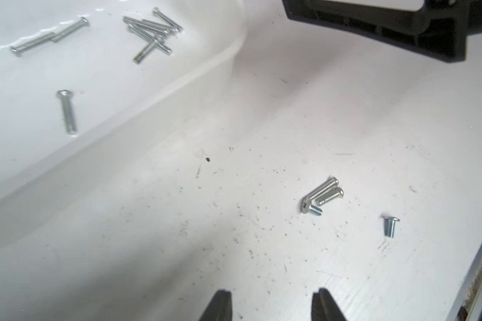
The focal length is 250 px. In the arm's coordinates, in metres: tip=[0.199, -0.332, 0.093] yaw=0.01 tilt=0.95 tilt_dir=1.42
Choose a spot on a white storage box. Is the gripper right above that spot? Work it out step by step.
White storage box: at (4, 166)
Spot straight below the gripper: (245, 294)
Offset right in the picture ≈ -0.167 m
Offset up in the picture ≈ 0.073 m
Picture right, in the arm's axes = (cos(yaw), sin(yaw)) = (cos(0.01), sin(0.01)) = (1.000, 0.010)
Picture up, in the arm's axes = (-sin(yaw), cos(yaw)) = (-0.010, 1.000)
Move = offset right * picture right + offset up * picture up = -0.167 * (1.000, 0.010) + 0.073 * (-0.010, 1.000) = (-0.168, 0.071) m
Target = tip + move = (0.199, -0.332) + (-0.168, 0.071) = (0.031, -0.261) m
Distance to move = sqrt((-0.168)^2 + 0.071^2) = 0.182 m
Lined up (within 0.02 m)? 0.182 >= 0.02, so no
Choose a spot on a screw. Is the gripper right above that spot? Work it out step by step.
Screw: at (83, 22)
Spot straight below the gripper: (245, 294)
Offset right in the picture ≈ -0.155 m
Offset up in the picture ≈ 0.202 m
Picture right, in the arm's axes = (cos(yaw), sin(yaw)) = (cos(0.01), sin(0.01)) = (1.000, 0.010)
Picture up, in the arm's axes = (-sin(yaw), cos(yaw)) = (-0.010, 1.000)
Move = offset right * picture right + offset up * picture up = -0.155 * (1.000, 0.010) + 0.202 * (-0.010, 1.000) = (-0.157, 0.200) m
Target = tip + move = (0.199, -0.332) + (-0.157, 0.200) = (0.042, -0.132) m
Distance to move = sqrt((-0.157)^2 + 0.200^2) = 0.254 m
Lined up (within 0.02 m)? 0.254 >= 0.02, so no
